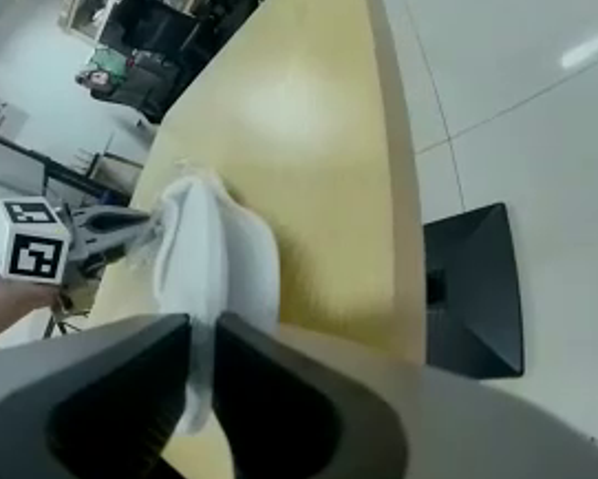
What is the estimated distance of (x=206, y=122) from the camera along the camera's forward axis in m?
0.463

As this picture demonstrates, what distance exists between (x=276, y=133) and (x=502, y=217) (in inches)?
29.34

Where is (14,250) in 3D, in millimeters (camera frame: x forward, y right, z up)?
(252, -268, -27)

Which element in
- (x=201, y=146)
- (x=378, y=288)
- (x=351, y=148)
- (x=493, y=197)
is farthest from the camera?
(x=493, y=197)

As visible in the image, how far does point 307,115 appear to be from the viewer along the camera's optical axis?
263mm

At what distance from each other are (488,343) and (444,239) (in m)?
0.274

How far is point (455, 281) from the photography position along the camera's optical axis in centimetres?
84.7

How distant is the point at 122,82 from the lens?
200.7 cm

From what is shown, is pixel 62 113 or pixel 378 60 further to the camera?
pixel 62 113

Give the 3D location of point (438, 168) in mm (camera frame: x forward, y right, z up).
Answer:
(1027, 435, 200)

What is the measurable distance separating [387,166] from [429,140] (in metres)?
1.006

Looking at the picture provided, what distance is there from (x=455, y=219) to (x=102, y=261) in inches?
33.00

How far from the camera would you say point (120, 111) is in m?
3.279

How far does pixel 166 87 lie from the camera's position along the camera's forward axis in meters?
2.219

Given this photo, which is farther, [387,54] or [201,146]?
[201,146]

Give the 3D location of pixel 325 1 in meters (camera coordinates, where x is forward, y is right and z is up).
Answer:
(0.300, 0.041, 0.246)

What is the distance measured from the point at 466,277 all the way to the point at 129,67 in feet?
8.192

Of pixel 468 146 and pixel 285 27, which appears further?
pixel 468 146

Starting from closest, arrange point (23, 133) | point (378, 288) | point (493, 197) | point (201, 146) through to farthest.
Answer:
point (378, 288), point (201, 146), point (493, 197), point (23, 133)

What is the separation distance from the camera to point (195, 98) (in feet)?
1.875

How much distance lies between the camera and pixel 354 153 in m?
0.209

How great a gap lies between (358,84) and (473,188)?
822mm

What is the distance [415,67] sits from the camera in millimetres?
1187
